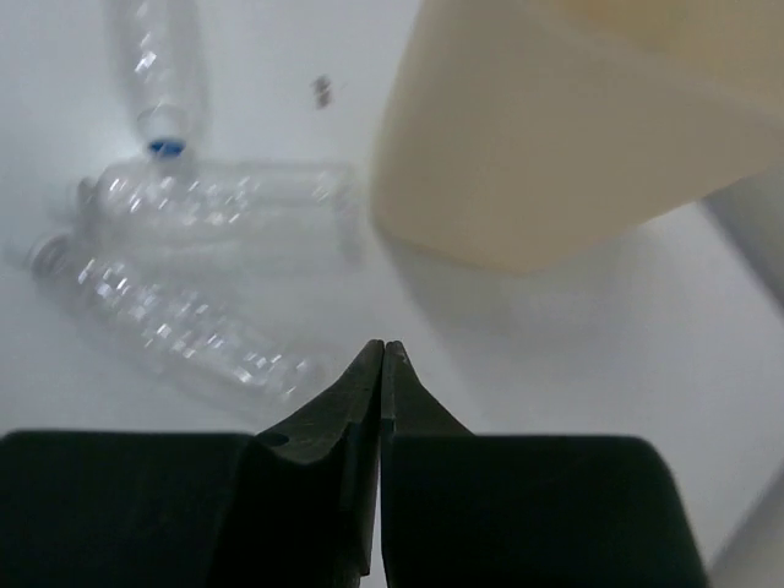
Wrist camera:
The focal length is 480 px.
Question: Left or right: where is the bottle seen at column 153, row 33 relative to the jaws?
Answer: left

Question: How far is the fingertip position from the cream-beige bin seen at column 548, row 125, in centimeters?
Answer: 14.5 centimetres

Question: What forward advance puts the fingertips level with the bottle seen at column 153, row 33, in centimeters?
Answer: 34.3 centimetres

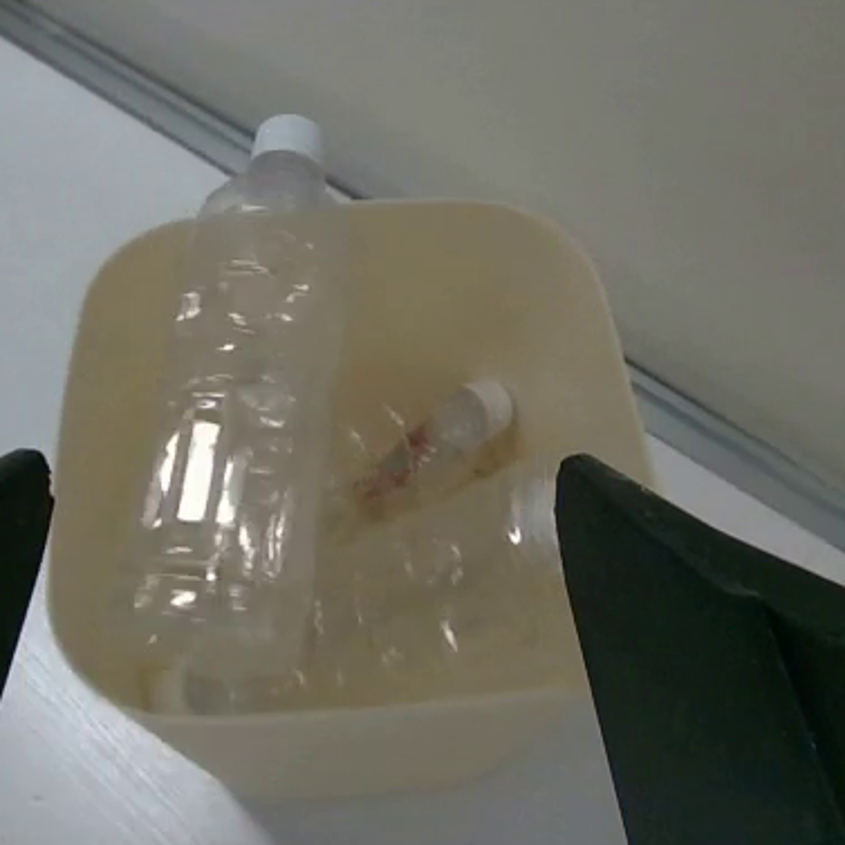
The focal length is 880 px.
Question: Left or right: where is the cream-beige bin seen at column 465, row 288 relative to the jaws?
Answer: right

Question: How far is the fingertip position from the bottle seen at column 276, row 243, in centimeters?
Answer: 22.6 centimetres

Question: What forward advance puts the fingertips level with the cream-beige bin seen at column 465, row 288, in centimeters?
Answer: 20.3 centimetres

